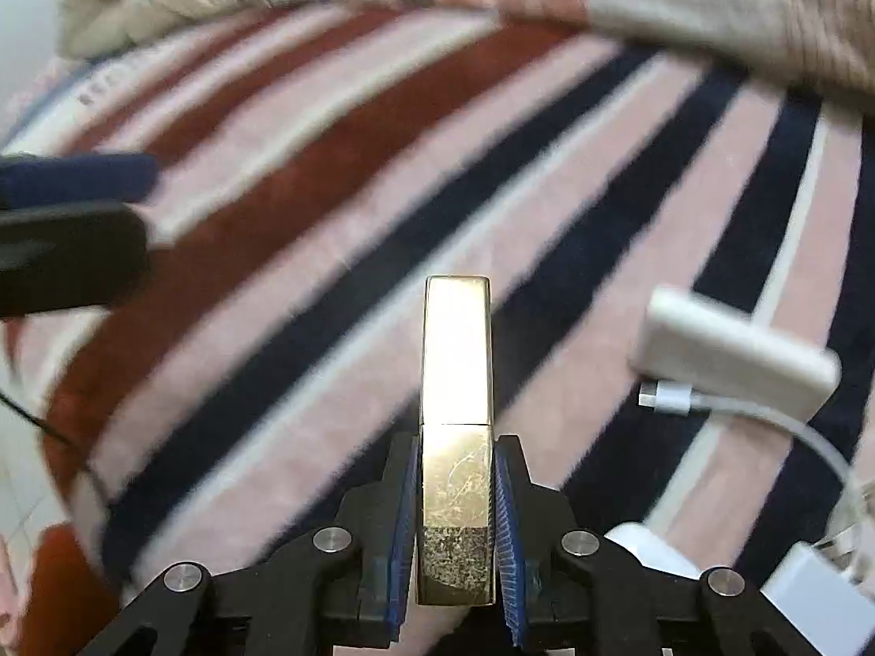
What depth would a depth sensor at the camera report for the item at (x=736, y=353)? Tell me briefly.
I'd estimate 15.1 cm.
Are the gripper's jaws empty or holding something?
The jaws are holding something between them.
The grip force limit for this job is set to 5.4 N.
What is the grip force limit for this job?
The grip force limit is 5.4 N.
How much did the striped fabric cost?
Can't tell from the photo.
i wonder if the shiny gold bar-shaped box at (x=456, y=419) is wider than 3 cm
No
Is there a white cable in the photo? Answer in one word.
Yes
